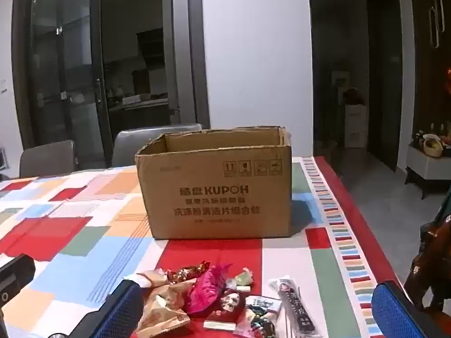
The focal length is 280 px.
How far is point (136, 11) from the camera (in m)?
2.934
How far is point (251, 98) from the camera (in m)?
1.498
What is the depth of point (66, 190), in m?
0.716
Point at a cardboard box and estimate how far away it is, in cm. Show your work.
Location: (207, 184)
Opposite edges: (140, 185), (291, 181)
Span in pixels = √((291 - 140)² + (185 - 181)²) = 151 px
True span ≈ 23.0 cm
Depth = focal length · true span / span in pixels = 280 · 23.0 / 151 = 42.6 cm
